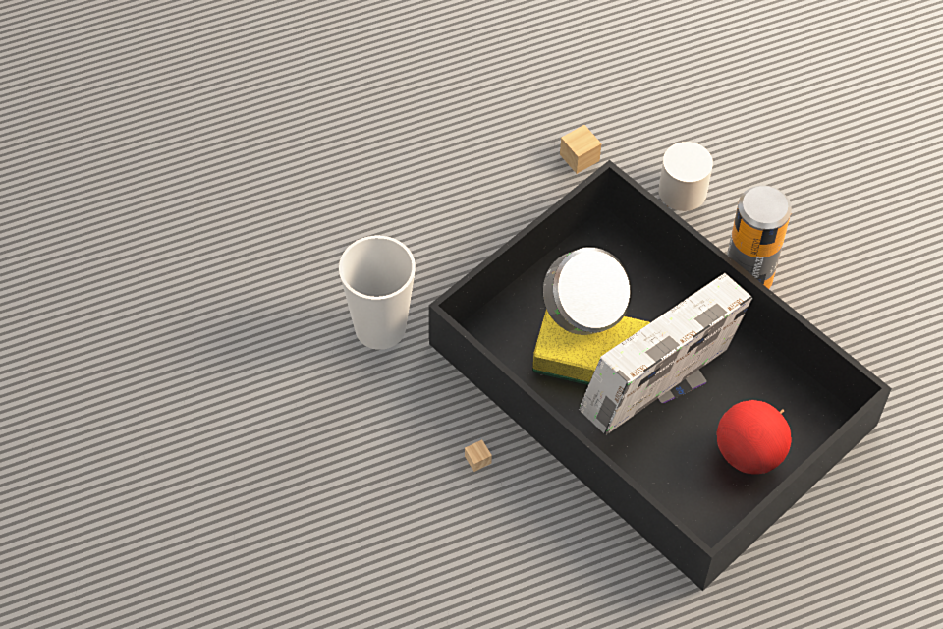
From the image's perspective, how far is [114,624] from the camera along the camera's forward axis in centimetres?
182.0

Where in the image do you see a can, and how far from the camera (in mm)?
(586,291), 1916 mm

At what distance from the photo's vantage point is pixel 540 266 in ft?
6.67

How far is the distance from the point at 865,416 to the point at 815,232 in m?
0.27

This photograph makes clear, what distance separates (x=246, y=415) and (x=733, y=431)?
19.08 inches

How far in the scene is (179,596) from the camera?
6.023 ft

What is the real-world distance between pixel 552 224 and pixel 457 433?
0.803ft

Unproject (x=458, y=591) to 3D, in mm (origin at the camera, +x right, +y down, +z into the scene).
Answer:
(-13, 263, 1842)

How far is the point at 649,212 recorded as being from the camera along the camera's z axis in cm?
201.1

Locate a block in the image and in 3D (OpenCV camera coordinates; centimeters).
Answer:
[477, 455], at (0.6, 13.9, 190.0)

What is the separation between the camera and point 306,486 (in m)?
1.90

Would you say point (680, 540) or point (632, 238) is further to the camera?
point (632, 238)

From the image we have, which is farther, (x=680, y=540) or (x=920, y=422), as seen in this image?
(x=920, y=422)

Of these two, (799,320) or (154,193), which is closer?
(799,320)

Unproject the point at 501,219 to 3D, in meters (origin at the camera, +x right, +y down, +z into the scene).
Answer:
(0.032, -0.101, 2.070)

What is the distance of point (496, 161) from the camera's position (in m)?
2.11

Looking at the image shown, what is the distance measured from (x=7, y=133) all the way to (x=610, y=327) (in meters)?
0.71

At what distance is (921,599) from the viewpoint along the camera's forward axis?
1.84 m

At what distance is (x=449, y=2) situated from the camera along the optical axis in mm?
2230
